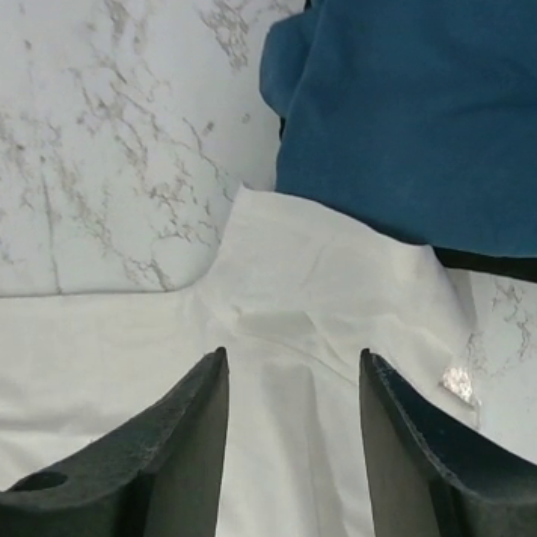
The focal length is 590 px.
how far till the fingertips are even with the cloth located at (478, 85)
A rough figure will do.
The cloth located at (478, 85) is 19 centimeters ahead.

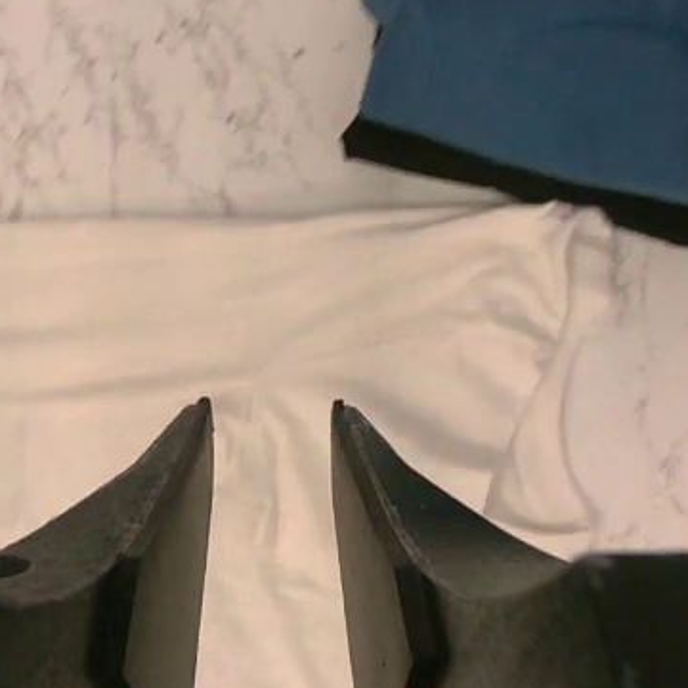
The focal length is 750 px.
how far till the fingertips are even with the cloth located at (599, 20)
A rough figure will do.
The cloth located at (599, 20) is 27 centimeters ahead.

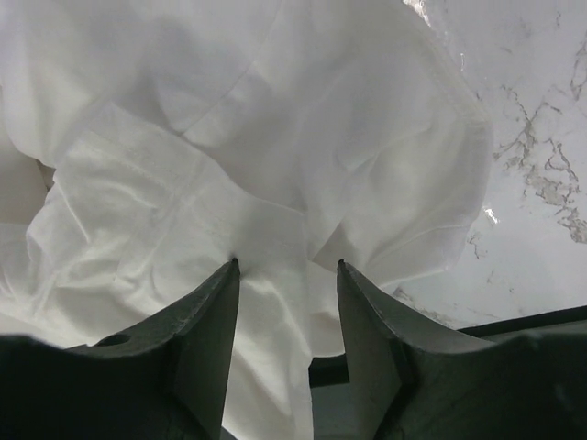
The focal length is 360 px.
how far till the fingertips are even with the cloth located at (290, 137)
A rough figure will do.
The cloth located at (290, 137) is 5 centimeters ahead.

